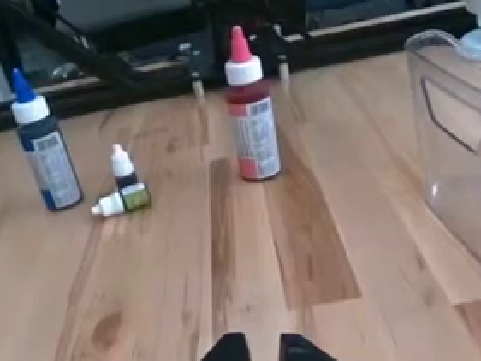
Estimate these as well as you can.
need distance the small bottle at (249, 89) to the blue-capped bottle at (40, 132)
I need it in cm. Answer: 17.5 centimetres
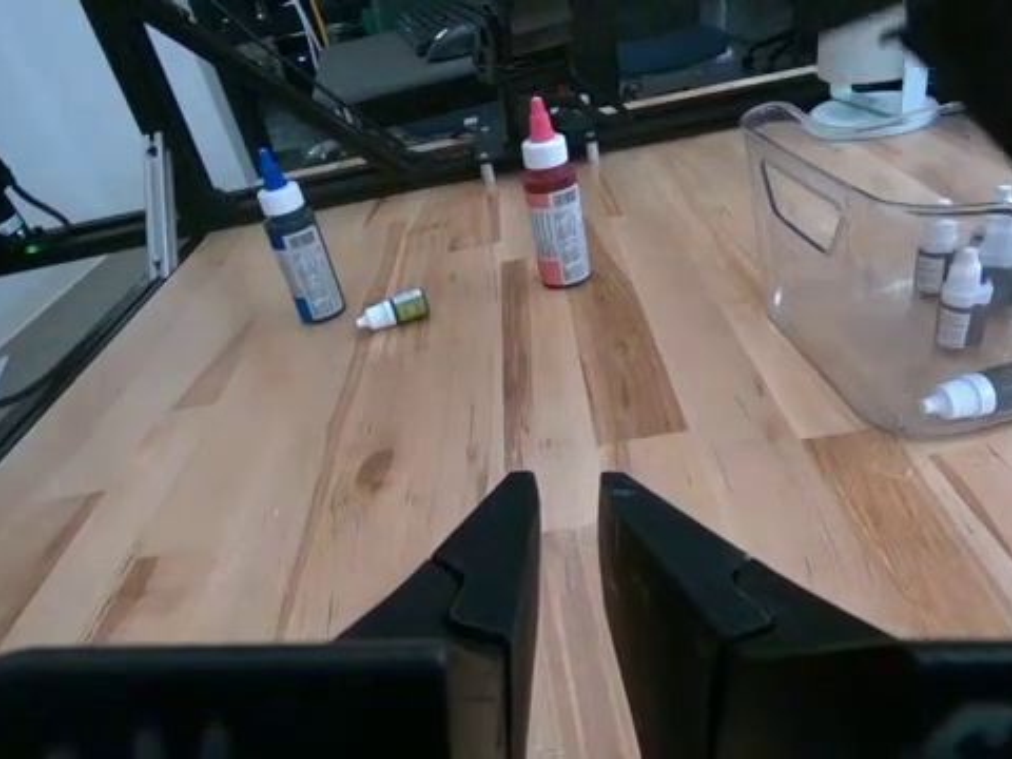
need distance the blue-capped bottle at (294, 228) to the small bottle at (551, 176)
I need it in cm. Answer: 17.6 centimetres
